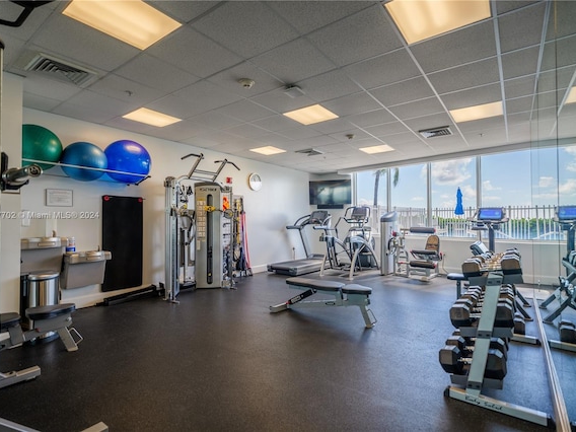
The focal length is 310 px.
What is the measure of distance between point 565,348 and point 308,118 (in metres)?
3.97

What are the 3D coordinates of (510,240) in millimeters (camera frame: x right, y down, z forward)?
(4773, 533, 6478)

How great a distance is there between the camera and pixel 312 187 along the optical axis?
9393mm

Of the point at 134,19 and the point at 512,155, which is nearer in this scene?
the point at 134,19

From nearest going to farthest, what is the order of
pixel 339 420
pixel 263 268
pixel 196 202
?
1. pixel 339 420
2. pixel 196 202
3. pixel 263 268

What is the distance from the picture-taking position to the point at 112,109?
13.9 feet

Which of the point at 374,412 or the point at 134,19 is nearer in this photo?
the point at 374,412

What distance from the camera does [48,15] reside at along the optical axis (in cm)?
237

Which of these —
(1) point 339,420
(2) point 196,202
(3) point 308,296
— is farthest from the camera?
(2) point 196,202

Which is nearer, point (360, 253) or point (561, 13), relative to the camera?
point (561, 13)

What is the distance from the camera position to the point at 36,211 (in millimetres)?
4219

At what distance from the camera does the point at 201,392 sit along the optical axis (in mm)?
2263

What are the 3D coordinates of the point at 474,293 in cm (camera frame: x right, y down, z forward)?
(168, 70, 273)

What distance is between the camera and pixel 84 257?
4225 mm

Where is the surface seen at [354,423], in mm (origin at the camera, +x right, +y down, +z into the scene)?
(414, 1291, 1901)

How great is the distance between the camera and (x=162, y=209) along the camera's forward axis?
18.7ft

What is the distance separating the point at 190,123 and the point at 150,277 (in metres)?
2.77

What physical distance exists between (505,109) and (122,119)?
5526mm

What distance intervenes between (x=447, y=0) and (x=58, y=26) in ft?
9.94

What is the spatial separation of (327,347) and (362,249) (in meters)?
5.07

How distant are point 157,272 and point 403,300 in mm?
4243

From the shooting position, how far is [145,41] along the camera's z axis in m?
2.73

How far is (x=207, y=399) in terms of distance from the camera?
219cm
